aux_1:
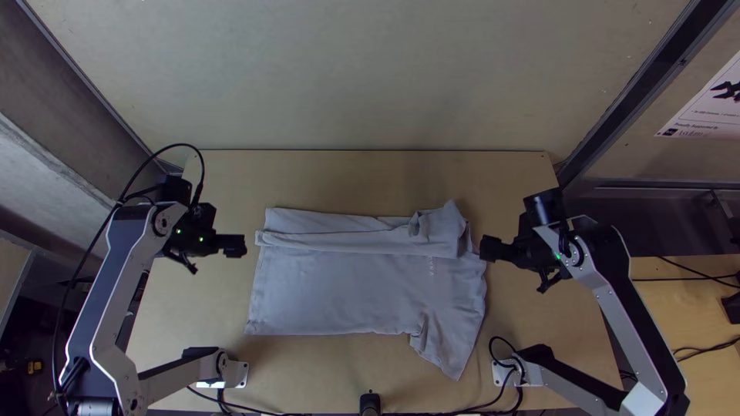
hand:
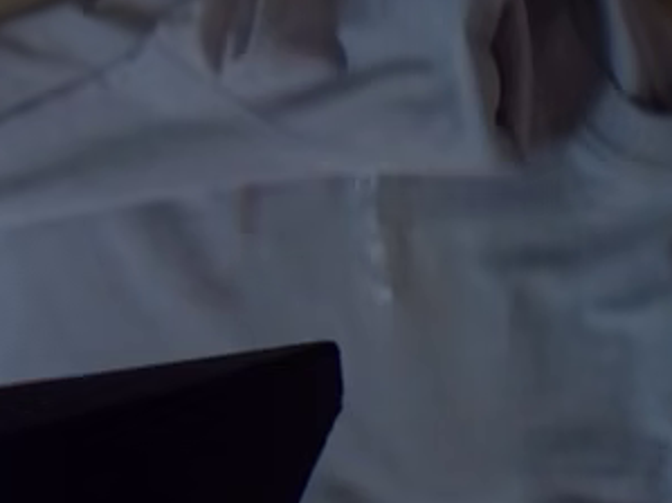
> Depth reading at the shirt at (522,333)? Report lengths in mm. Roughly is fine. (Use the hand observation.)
289 mm
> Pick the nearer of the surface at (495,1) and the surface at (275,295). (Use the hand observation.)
The surface at (495,1)
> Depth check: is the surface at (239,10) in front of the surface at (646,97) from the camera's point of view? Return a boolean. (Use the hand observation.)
False
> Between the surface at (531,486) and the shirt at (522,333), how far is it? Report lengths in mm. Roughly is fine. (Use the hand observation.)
62 mm
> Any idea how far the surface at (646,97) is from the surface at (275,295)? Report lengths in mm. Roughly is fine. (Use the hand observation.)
178 mm
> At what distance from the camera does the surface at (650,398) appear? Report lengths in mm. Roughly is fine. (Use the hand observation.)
260 mm
